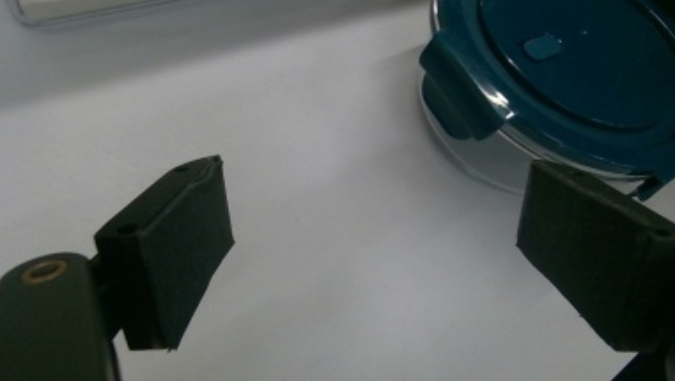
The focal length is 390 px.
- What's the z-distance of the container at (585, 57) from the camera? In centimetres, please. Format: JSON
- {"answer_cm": 17.9}
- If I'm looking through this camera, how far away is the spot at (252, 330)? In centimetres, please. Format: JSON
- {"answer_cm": 16.1}
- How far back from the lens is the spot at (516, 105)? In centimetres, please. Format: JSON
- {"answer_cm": 15.6}
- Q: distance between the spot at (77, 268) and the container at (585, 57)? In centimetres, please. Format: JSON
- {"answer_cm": 21.2}
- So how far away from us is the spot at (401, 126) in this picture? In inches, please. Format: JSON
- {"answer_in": 8.8}
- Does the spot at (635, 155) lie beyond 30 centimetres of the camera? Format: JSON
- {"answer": false}
